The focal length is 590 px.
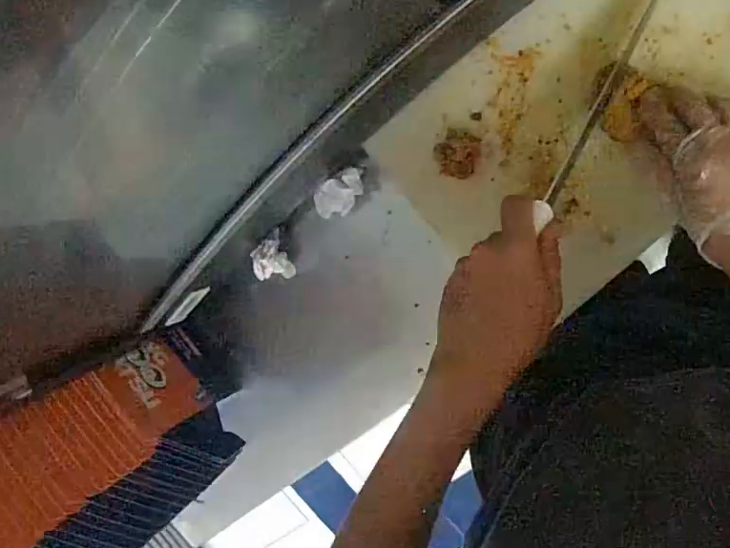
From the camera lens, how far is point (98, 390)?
49.9cm

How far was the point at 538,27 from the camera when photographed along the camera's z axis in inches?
18.05

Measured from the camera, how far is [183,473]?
1.638ft

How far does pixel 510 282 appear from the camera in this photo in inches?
15.37

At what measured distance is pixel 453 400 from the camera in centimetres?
37.5

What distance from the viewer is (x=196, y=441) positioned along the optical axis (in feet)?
1.791

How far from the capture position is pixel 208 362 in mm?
640

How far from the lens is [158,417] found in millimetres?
536
